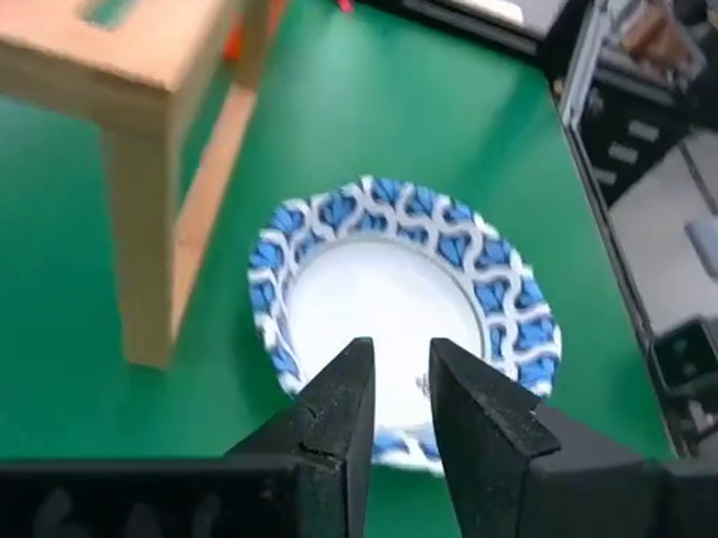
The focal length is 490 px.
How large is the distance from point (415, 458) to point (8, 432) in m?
0.179

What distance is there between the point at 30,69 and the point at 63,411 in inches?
6.46

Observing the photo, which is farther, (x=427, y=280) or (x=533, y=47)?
(x=533, y=47)

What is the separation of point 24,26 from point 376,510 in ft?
0.770

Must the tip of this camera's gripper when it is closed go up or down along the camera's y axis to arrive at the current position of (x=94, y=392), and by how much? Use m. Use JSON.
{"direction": "down", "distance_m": 0.039}

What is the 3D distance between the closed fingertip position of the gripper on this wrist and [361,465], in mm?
41

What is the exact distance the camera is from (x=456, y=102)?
49.5 centimetres

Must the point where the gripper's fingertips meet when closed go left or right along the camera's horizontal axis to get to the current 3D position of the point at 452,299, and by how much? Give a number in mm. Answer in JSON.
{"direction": "right", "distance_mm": 53}

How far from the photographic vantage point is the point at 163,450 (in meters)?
0.224

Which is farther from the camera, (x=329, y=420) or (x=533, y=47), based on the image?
(x=533, y=47)

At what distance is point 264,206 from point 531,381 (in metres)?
0.202

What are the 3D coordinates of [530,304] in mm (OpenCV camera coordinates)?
(106, 22, 298)

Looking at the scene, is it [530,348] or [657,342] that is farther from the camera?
[657,342]

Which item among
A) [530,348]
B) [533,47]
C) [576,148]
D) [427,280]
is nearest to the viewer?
[530,348]

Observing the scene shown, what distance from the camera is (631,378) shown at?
0.345m

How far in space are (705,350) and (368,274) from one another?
22.8cm

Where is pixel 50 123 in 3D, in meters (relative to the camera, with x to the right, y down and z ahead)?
(-0.202, -0.095, 0.314)

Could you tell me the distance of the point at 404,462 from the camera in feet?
0.695

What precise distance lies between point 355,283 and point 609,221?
284 millimetres

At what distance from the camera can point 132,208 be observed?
0.153 metres

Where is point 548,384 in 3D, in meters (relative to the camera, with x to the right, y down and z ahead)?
(0.103, 0.063, 0.261)

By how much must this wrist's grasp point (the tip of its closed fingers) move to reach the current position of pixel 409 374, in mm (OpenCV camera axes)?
(20, 42, 178)

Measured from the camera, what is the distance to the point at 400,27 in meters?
0.551

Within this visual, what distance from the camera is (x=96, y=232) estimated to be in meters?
0.280

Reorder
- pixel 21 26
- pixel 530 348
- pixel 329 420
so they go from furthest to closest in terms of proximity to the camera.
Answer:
pixel 530 348
pixel 21 26
pixel 329 420

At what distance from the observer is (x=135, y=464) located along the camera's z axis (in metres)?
0.035

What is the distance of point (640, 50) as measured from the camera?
3059mm
